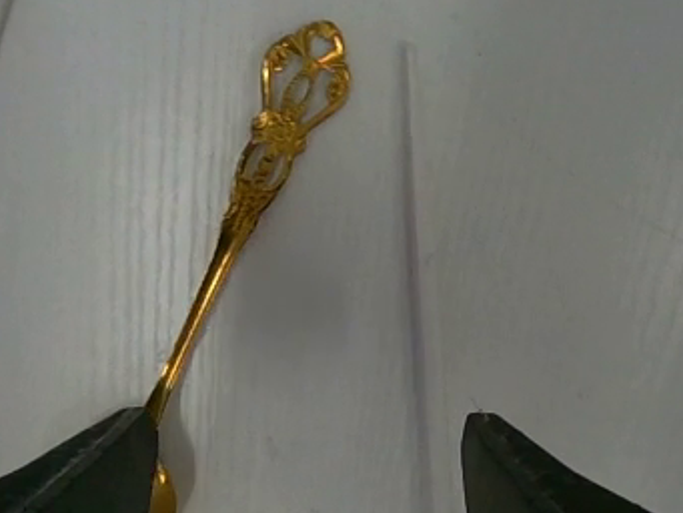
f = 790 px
From where the camera sits, does the gold spoon located at column 243, row 229 lie nearer than the point at column 541, row 509? Return JSON. Answer: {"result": false}
is the point at column 475, row 275 further away than 50 centimetres from cam
Return JSON. Answer: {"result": false}
In this picture, how far from the camera is the point at column 99, row 331 (cm)? A rough figure will do. Return JSON. Answer: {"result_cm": 20}
What's the z-distance of the point at column 631, row 97 from the camera (cm)? A rough figure will do. Return JSON. Answer: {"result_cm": 19}
